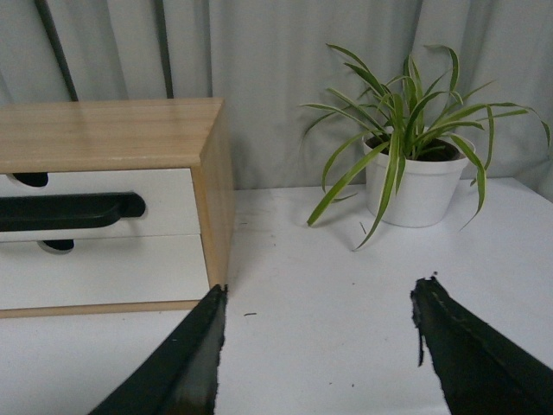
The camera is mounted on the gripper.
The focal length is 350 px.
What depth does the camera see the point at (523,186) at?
73.0 cm

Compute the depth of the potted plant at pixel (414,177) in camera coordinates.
54.1 cm

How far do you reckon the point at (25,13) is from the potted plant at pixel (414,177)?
64.9 cm

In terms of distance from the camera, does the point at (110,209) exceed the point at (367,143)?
No

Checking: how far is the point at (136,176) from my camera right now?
34.1 cm

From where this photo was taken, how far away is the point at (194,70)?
58.0 cm

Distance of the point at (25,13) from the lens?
52.1 cm

